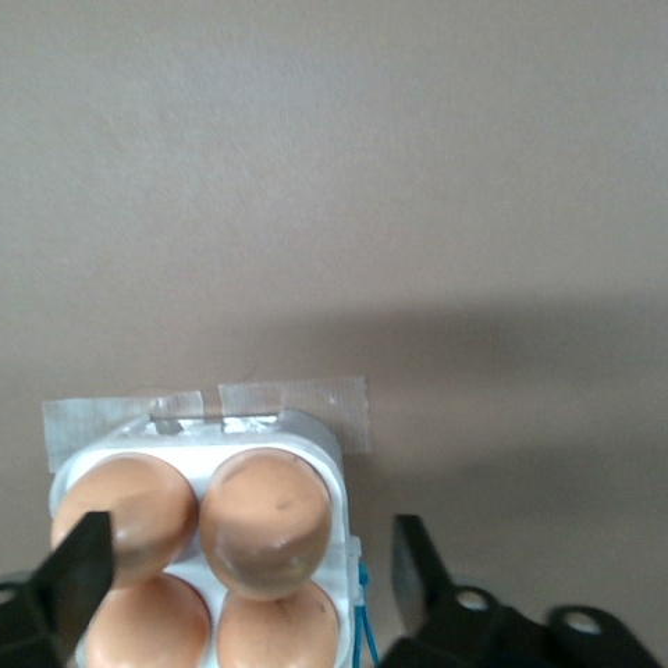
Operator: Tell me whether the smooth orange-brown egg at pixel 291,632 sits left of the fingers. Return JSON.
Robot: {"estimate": false}
